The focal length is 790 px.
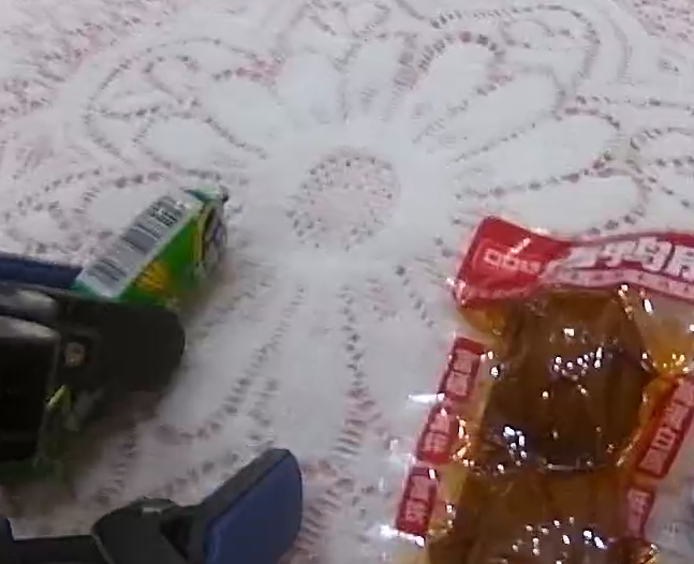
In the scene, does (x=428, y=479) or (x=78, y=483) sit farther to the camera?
(x=78, y=483)

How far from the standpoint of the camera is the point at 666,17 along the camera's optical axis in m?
0.26

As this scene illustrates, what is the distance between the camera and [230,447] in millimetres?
174

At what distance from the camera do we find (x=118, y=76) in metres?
0.27

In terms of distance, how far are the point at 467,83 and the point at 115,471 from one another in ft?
0.50

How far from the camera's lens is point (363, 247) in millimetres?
205

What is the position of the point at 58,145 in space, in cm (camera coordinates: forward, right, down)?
(24.9, -9.5, -4.3)

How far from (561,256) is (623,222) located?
0.03 m

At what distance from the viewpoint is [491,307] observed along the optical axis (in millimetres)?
173

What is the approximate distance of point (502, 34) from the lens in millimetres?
257

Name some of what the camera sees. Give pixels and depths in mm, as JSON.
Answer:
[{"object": "red pouch", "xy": [569, 415], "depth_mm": 137}]

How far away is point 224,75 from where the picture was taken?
260mm

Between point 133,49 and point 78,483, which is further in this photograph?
point 133,49

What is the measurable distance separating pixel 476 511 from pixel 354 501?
3.7 cm

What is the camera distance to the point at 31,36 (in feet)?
0.97

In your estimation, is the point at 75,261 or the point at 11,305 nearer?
the point at 11,305

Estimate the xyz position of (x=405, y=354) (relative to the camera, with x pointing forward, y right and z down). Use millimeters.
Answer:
(183, 13, 16)

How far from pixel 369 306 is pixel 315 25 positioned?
4.92 inches
